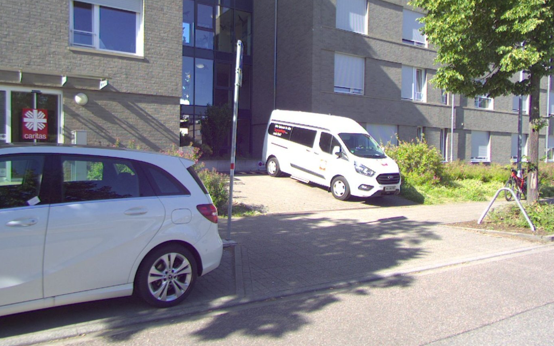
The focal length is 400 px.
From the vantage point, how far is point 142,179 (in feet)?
12.6

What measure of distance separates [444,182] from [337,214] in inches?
364

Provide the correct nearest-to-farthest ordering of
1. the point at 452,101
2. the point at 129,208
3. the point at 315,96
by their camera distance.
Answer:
1. the point at 129,208
2. the point at 315,96
3. the point at 452,101

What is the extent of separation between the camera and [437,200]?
13420mm

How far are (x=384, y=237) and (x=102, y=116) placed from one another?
8161mm

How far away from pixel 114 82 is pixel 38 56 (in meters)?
2.03

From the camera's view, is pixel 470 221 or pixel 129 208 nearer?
pixel 129 208

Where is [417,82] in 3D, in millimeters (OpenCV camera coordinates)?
(7700, -4852, 22674)

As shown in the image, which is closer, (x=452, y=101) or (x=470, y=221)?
(x=470, y=221)

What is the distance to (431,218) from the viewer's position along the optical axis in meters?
9.71

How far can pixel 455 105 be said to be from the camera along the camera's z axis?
24.2 meters

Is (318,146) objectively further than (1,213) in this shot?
Yes

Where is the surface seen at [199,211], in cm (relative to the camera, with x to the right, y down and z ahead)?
(-82, 39, 416)

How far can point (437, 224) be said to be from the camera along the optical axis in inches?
359

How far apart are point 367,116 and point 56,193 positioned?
59.5ft

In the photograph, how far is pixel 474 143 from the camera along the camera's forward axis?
25.9 meters

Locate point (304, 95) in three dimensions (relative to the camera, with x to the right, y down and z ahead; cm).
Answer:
(124, -339, 1804)

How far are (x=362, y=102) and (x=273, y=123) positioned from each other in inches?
280

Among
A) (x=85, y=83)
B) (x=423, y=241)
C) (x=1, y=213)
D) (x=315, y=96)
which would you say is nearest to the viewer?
(x=1, y=213)

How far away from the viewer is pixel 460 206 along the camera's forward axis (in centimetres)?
1184

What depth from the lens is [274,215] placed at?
8.95 meters

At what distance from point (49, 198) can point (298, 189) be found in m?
9.42

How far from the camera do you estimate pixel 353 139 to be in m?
13.7
